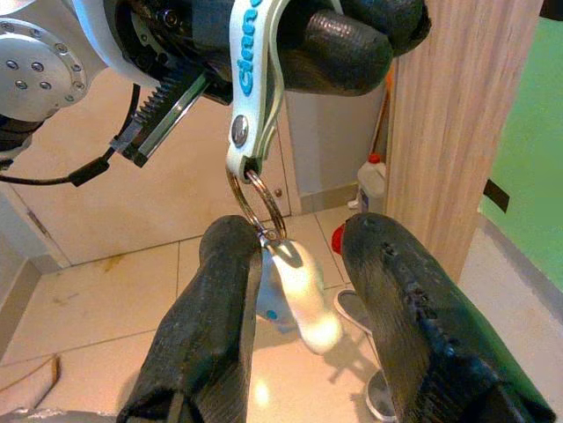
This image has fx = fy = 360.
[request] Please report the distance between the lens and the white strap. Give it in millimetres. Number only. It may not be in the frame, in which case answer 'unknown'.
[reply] 88
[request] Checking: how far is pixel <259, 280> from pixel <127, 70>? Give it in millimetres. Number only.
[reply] 107
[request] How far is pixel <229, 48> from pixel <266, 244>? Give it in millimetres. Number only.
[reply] 58
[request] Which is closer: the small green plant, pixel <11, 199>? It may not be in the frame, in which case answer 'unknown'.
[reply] unknown
